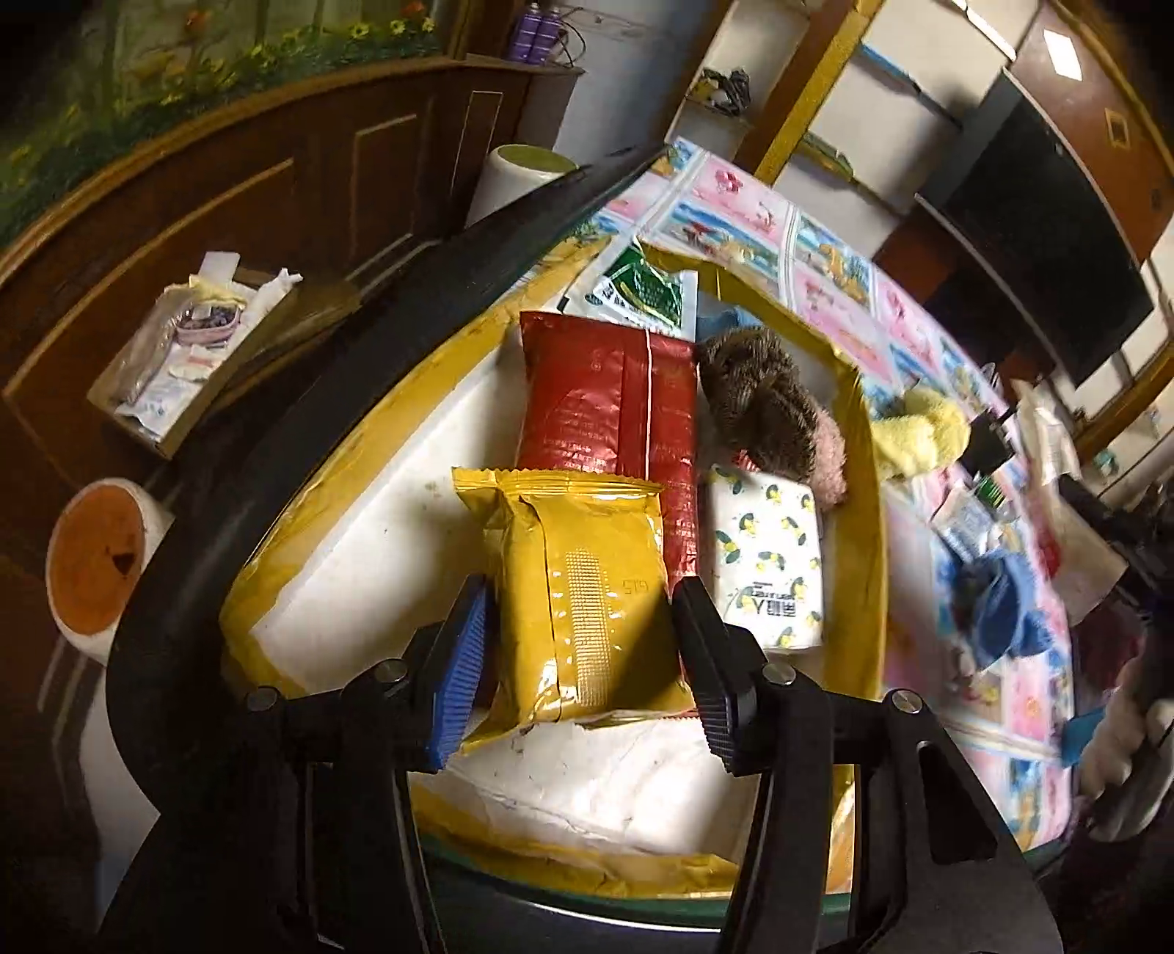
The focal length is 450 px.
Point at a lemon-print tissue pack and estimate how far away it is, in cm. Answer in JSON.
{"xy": [764, 531], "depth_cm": 16.5}
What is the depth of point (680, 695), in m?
0.102
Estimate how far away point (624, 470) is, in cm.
15.2
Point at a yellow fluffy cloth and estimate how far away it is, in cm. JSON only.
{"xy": [927, 439], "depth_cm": 26.6}
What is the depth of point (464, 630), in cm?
9.0
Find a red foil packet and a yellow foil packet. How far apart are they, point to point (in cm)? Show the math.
Red foil packet: at (613, 392), depth ≈ 16.5 cm
Yellow foil packet: at (588, 643), depth ≈ 10.1 cm
Difference across the image ≈ 7.1 cm
Depth difference = 16.5 - 10.1 = 6.4 cm
Total distance = √(difference across the image² + depth difference²) = √(7.1² + 6.4²) = 9.6 cm
